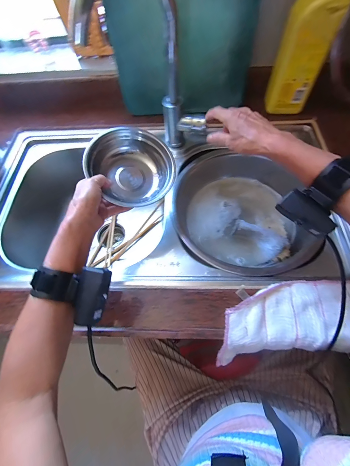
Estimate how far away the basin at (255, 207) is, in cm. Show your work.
Edge pixels: (179, 237), (323, 238)
True size ≈ 32.2 cm
Apparent size = sqrt((323 - 179)^2 + (238 - 237)^2) = 144 px
Focal length ≈ 220 px
Depth = focal length * true size / apparent size = 220 * 32.2 / 144 = 49.2 cm
